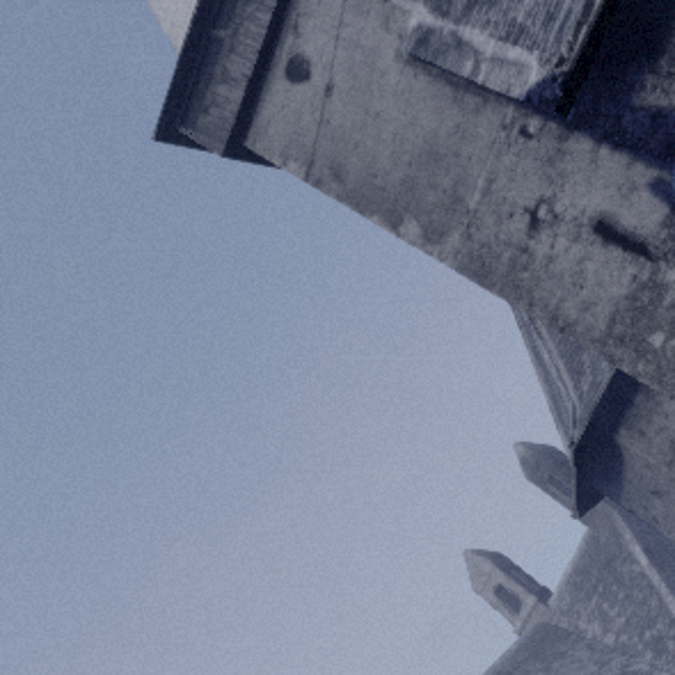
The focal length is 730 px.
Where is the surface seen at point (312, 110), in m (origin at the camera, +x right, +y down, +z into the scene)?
(-0.39, -3.71, 11.43)

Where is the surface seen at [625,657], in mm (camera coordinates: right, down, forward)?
(9575, 10294, 25362)

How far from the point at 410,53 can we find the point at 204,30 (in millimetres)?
4446

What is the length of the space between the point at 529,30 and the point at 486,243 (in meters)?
3.23

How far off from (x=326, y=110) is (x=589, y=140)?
4381 mm

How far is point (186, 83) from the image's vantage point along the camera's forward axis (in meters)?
12.9

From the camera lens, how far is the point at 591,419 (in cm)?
1312

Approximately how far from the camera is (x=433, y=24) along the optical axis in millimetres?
9072

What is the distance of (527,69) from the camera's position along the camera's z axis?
6.39m

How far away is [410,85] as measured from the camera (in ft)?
33.4

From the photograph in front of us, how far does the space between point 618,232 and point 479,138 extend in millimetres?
2301

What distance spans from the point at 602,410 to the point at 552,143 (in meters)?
5.86

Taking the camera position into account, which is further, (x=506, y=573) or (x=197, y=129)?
(x=506, y=573)

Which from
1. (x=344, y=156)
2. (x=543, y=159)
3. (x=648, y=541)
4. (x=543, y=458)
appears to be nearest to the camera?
(x=543, y=159)

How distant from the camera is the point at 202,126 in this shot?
12767 mm

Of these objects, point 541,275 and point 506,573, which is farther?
point 506,573

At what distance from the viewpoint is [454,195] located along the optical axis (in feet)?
32.3

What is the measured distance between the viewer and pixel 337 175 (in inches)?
440

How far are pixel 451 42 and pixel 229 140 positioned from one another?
520 centimetres

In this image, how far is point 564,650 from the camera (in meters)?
27.6

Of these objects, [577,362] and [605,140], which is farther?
[577,362]

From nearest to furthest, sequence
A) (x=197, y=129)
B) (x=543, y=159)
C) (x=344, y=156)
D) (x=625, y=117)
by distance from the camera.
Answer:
1. (x=625, y=117)
2. (x=543, y=159)
3. (x=344, y=156)
4. (x=197, y=129)

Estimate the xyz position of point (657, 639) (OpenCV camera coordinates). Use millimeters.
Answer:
(10310, 9411, 24477)
